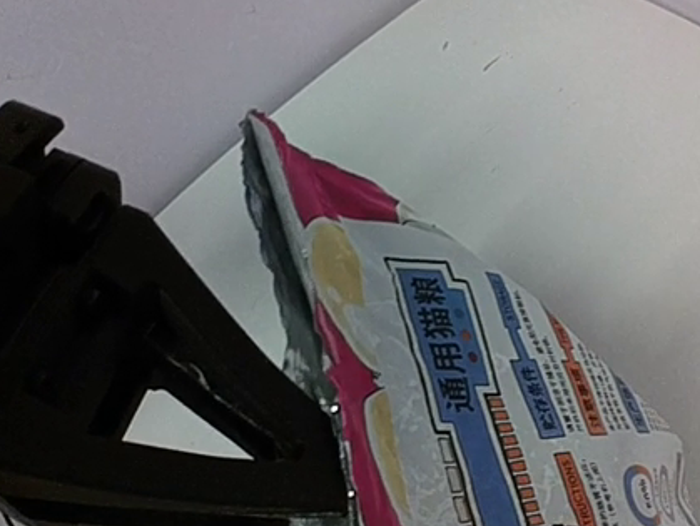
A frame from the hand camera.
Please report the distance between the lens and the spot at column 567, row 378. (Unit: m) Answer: 0.200 m
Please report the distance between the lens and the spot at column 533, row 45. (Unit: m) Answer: 0.542 m
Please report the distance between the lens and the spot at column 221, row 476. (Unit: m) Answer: 0.113 m
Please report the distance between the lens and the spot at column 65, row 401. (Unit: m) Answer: 0.109 m
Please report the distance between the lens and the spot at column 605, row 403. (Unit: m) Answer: 0.205 m
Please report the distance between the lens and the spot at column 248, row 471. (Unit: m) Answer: 0.116 m
